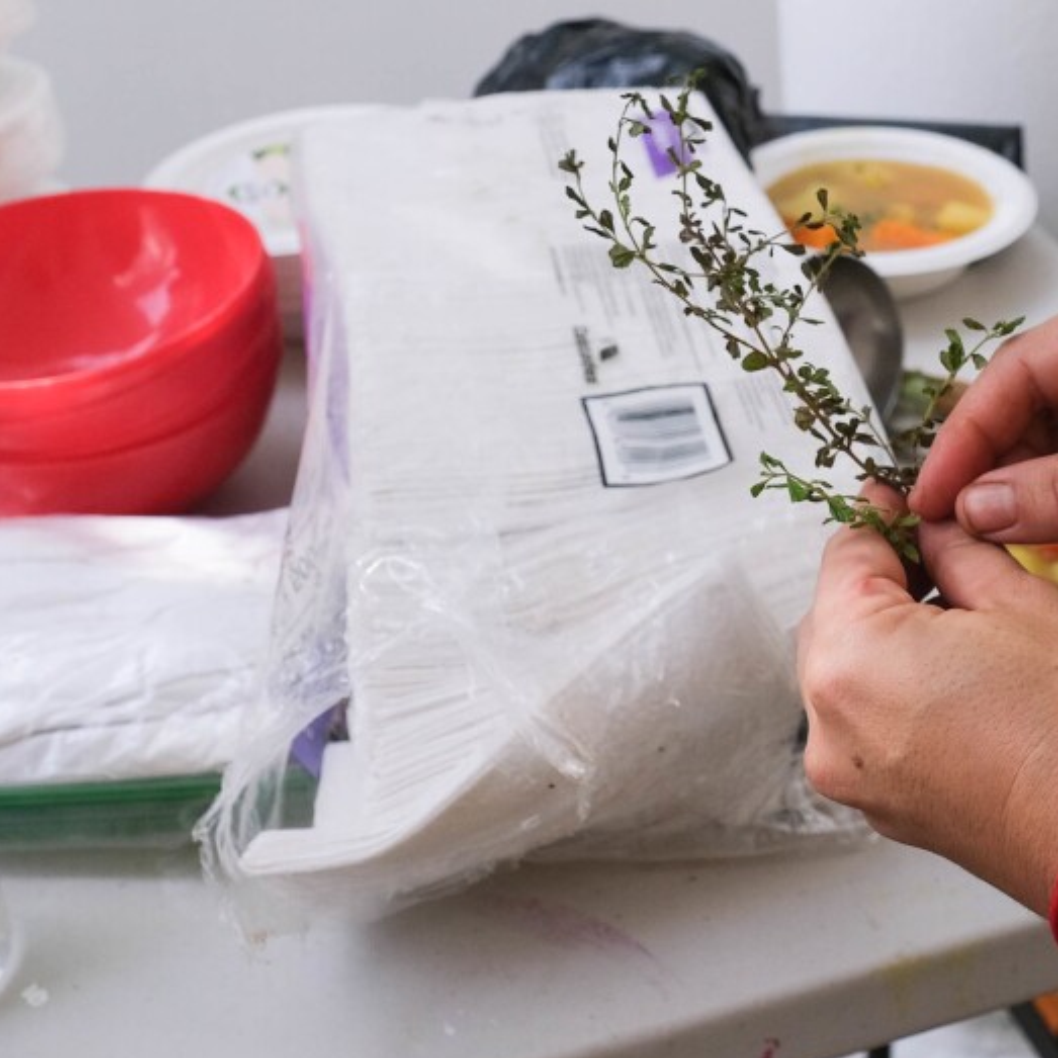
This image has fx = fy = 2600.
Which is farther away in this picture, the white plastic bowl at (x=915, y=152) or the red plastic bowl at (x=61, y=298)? white plastic bowl
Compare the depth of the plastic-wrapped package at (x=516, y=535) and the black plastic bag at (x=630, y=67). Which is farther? black plastic bag
